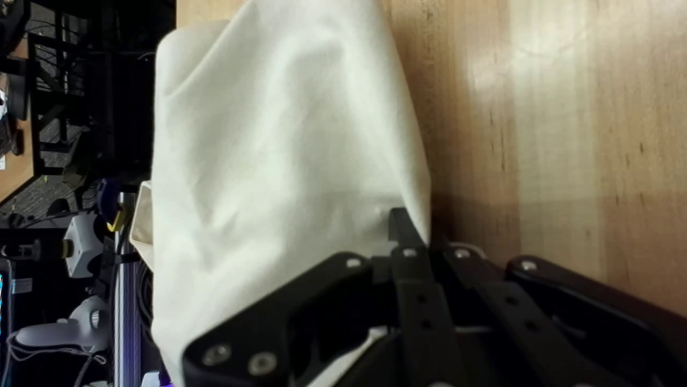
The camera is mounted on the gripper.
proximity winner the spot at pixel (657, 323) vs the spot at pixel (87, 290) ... the spot at pixel (657, 323)
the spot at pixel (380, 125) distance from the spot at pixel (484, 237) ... 61 mm
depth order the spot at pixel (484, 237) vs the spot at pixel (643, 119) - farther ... the spot at pixel (484, 237)
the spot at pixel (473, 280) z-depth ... 110 mm
